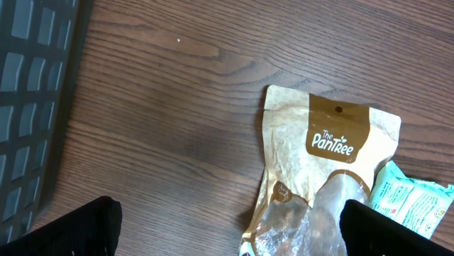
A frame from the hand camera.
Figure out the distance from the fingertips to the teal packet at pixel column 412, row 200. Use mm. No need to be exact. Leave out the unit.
247
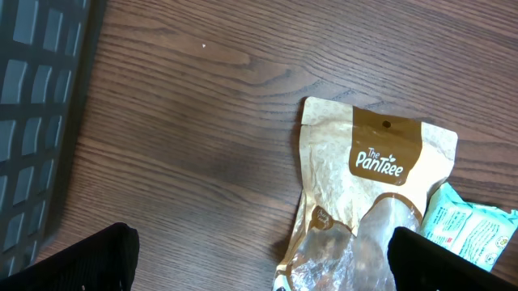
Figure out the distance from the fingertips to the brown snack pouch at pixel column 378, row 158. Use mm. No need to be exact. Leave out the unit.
170
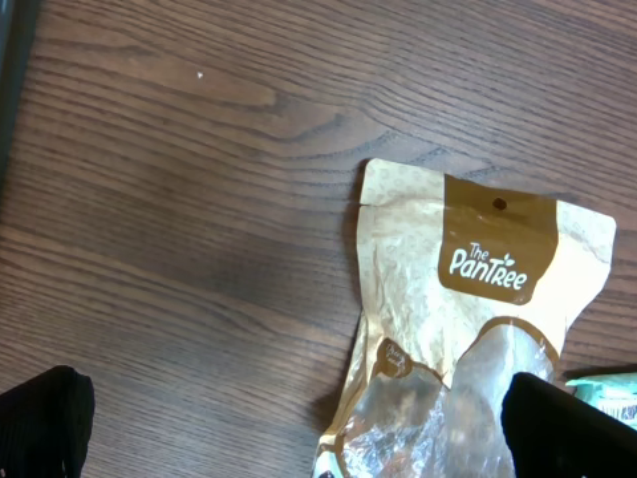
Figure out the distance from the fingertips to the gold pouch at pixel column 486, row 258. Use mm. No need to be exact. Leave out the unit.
170
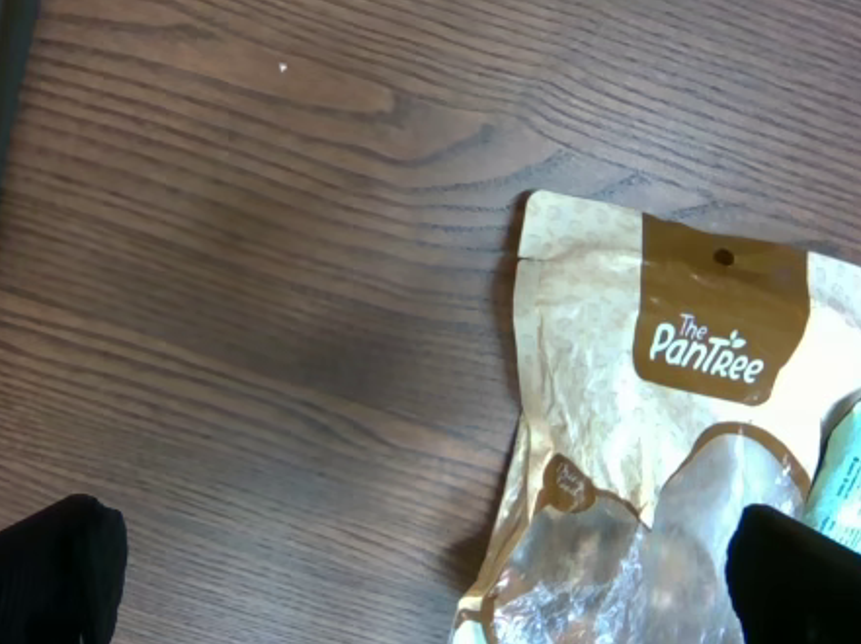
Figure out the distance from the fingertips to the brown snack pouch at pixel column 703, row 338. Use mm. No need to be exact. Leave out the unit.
170
